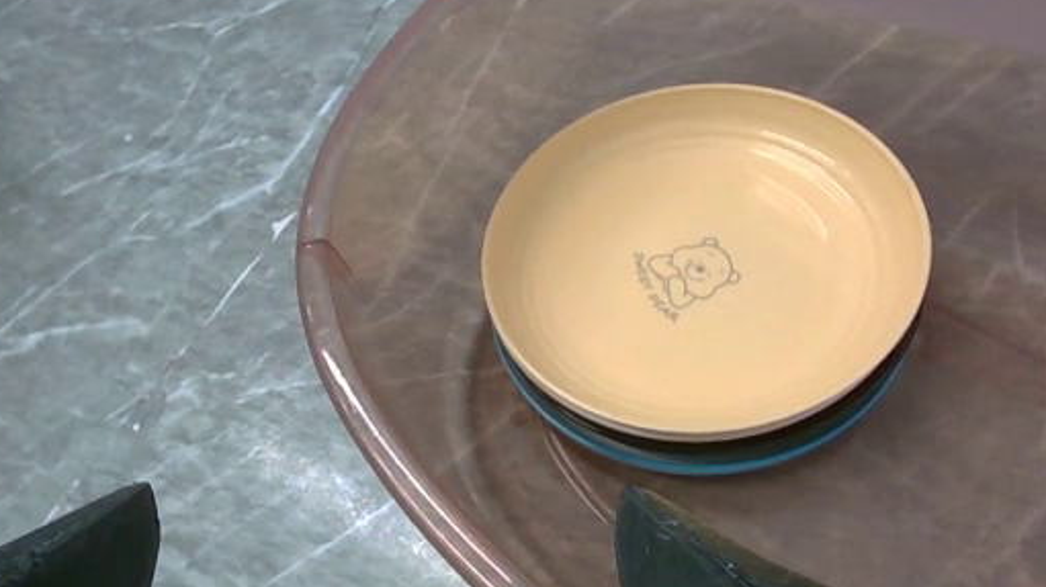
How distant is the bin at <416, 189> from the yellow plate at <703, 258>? 19.6 cm
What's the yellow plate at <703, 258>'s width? 19.9 cm
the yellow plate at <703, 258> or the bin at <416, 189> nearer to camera the yellow plate
